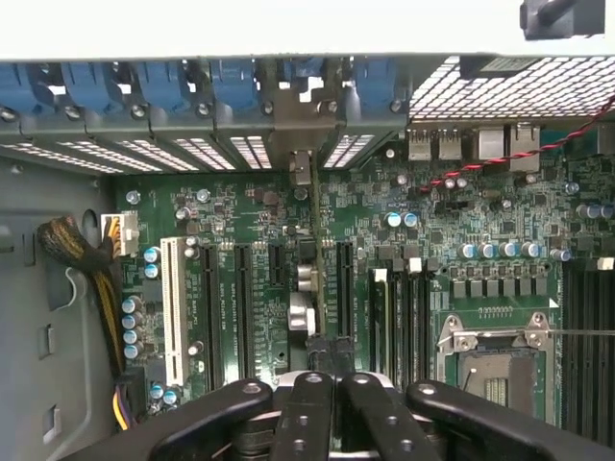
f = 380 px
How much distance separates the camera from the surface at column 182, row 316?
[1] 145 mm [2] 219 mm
2
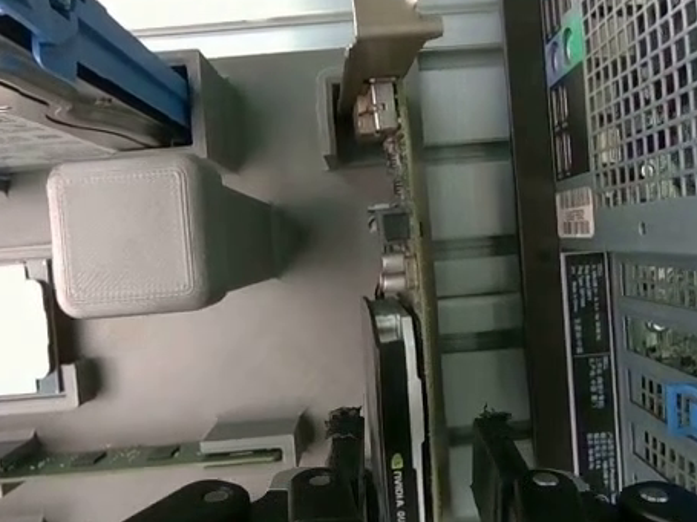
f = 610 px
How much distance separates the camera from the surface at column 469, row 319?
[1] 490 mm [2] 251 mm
2
